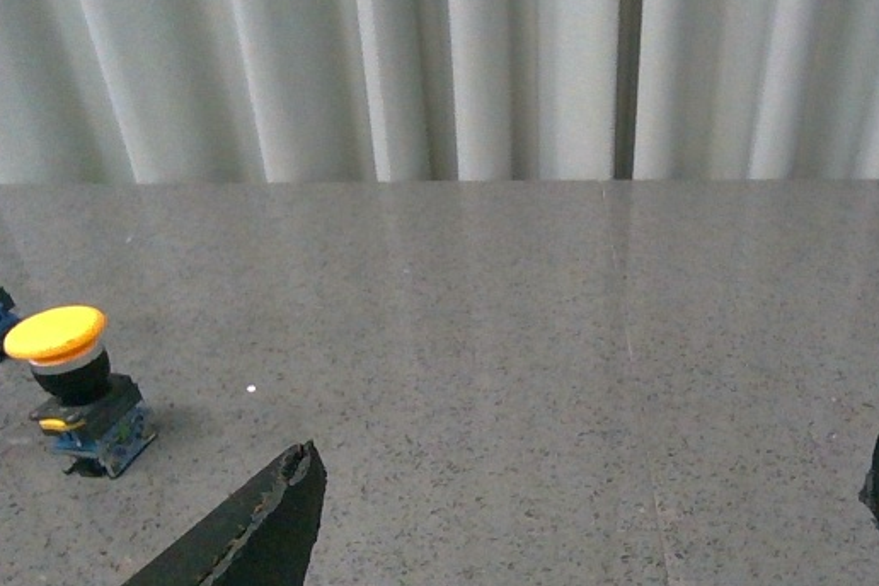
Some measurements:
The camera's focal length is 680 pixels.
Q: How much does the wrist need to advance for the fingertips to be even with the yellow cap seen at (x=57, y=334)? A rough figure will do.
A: About 7 inches along the axis.
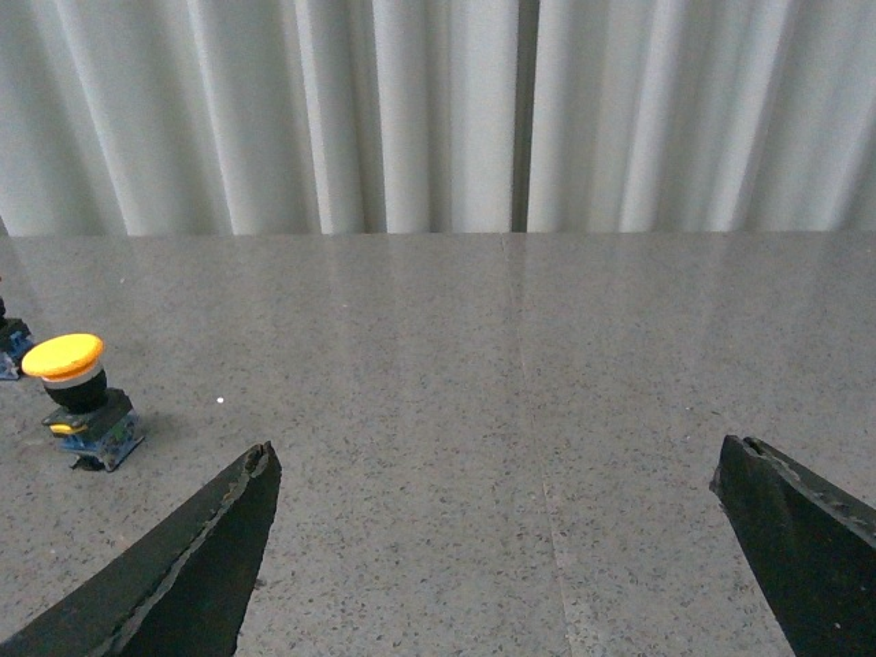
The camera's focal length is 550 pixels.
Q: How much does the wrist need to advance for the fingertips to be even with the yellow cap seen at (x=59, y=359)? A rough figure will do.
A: About 7 inches along the axis.
